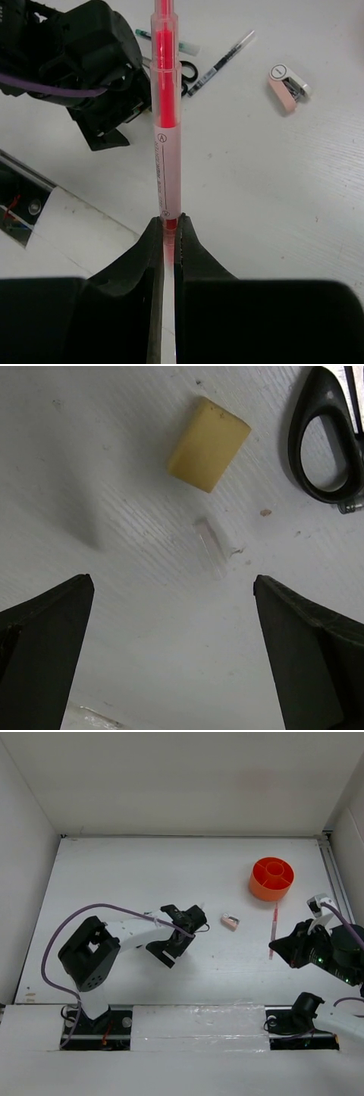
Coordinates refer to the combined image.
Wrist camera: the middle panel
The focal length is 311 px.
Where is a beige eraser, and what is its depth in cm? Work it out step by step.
Pixel: (209, 444)
Opposite edges: (190, 484), (226, 411)
Size in pixels = sqrt((226 - 190)^2 + (484 - 411)^2) = 81 px
True size: about 3.2 cm
Distance from the camera = focal length * true size / size in pixels = 311 * 3.2 / 81 = 12.3 cm
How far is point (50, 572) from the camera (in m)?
0.167
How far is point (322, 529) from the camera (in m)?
0.168
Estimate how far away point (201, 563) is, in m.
0.174
